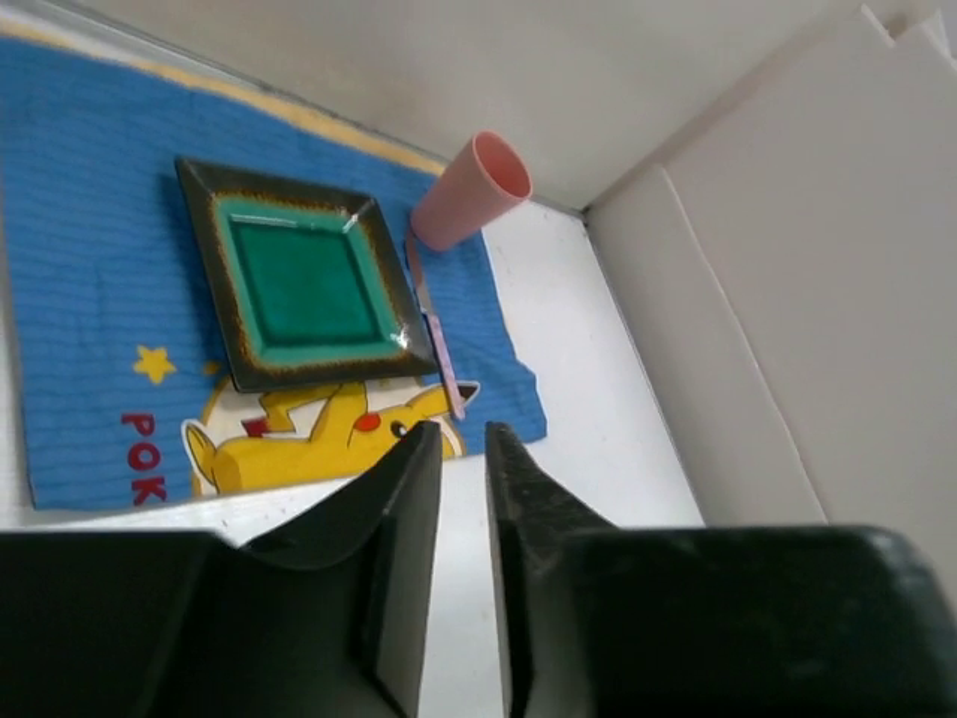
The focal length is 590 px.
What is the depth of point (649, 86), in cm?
82.2
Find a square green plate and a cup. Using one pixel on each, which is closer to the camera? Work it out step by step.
Square green plate: pixel (314, 302), depth ≈ 51.8 cm
Cup: pixel (486, 180), depth ≈ 58.4 cm
Compare the depths: 51.8 < 58.4
Closer: square green plate
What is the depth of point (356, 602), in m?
0.054
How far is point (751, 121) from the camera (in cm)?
87.8
